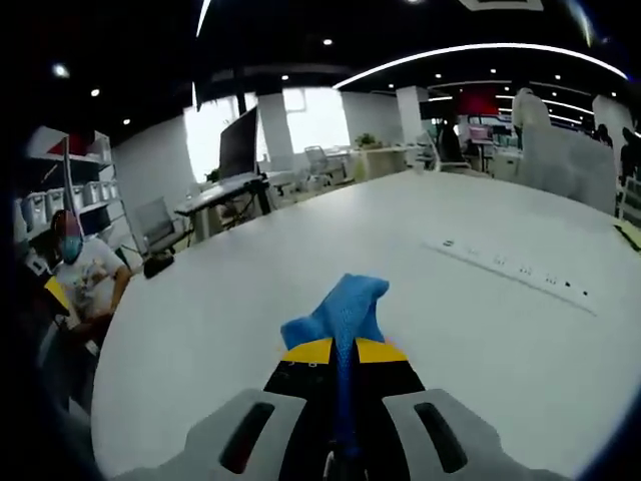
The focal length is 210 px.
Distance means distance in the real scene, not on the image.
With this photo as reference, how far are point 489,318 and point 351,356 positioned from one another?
15.4cm

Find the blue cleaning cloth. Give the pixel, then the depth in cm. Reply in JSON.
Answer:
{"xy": [341, 311], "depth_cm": 12.5}

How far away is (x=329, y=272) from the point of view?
0.928 feet

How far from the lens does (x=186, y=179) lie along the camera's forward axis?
327.5cm

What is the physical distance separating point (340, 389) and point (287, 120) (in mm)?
5110

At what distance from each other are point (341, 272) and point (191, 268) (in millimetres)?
327

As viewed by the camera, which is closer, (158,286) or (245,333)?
(245,333)

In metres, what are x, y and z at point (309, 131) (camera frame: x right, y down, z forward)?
(-0.583, -2.715, 4.462)

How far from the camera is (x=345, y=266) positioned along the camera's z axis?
29.0 cm

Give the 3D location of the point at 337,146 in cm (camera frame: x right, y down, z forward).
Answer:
(6.0, -249.6, 488.8)

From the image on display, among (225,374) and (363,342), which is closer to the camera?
(363,342)

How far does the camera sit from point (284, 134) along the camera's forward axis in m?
4.203

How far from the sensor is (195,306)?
253mm

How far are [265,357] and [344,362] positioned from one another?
0.371ft

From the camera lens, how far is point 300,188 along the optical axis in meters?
4.364

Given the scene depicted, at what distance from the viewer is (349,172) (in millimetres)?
4292

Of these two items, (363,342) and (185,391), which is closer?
(363,342)

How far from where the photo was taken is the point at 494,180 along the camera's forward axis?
60.2 cm
